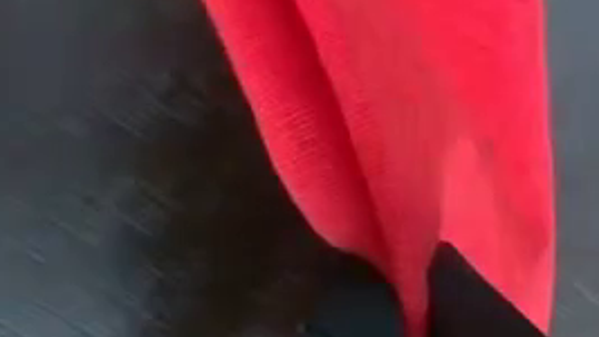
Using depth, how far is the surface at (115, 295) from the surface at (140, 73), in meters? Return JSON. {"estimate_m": 0.051}
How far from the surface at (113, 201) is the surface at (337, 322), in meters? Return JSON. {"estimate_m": 0.098}
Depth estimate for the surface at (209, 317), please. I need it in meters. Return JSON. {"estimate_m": 0.173}
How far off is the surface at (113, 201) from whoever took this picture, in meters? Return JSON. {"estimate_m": 0.165}
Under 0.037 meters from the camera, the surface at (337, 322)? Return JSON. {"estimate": false}
